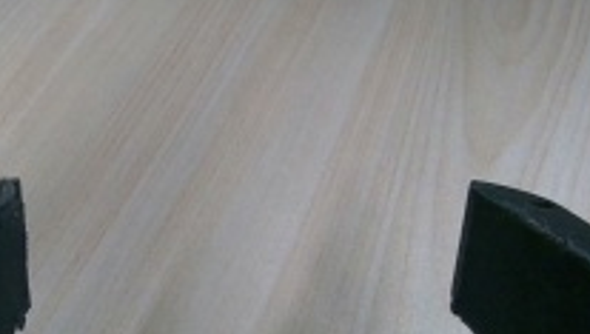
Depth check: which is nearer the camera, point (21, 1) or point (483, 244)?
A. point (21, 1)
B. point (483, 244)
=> B
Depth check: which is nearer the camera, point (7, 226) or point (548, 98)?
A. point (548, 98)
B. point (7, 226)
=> B
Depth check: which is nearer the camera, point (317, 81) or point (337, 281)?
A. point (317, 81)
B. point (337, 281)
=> B
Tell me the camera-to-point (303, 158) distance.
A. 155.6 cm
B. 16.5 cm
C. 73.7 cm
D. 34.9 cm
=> B
